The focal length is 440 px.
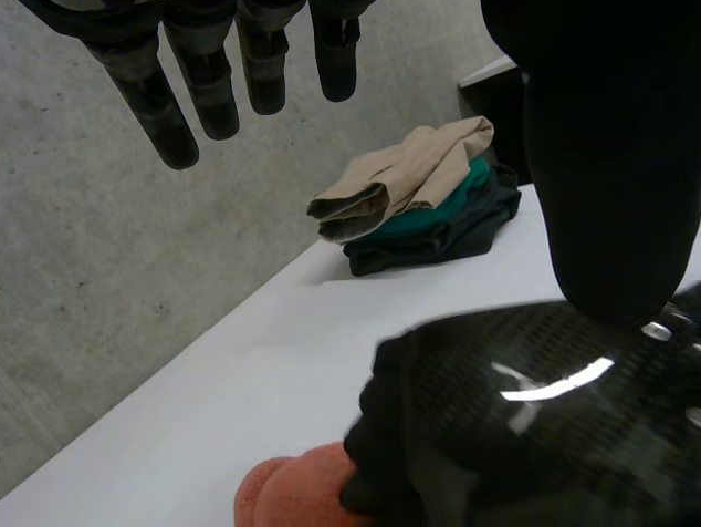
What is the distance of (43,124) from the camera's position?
57.5 cm

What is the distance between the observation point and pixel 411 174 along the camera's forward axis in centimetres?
53.0

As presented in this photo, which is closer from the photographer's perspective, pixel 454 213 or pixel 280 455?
pixel 280 455

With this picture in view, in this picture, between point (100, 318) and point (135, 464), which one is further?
point (100, 318)

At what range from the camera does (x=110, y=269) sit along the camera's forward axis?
0.62 m

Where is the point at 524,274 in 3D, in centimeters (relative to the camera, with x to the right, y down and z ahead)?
(19.1, 1.2, 47.4)

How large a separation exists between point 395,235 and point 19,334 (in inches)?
19.44

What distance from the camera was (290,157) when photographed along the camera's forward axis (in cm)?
92.8

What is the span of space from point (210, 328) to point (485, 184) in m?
0.50

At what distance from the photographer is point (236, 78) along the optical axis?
0.83 m

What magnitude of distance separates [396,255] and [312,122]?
0.52m

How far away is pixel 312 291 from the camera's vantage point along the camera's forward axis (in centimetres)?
68.7

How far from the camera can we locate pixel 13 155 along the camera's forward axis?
54.6cm

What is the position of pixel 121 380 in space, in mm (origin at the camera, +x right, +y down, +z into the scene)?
(-330, 168, 619)

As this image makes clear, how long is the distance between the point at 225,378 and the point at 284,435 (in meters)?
0.18

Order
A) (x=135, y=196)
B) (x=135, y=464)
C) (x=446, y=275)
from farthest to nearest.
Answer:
(x=135, y=196)
(x=446, y=275)
(x=135, y=464)

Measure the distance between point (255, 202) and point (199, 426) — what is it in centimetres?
48.7

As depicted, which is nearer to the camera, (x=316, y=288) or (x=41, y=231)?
(x=41, y=231)

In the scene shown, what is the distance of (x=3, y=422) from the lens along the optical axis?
512mm

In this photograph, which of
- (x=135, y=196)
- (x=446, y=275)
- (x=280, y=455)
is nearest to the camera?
(x=280, y=455)

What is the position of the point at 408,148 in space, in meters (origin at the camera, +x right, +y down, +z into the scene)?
(0.078, -0.153, 0.582)

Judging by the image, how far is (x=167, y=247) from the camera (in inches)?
27.34

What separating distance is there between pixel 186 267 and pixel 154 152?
191mm
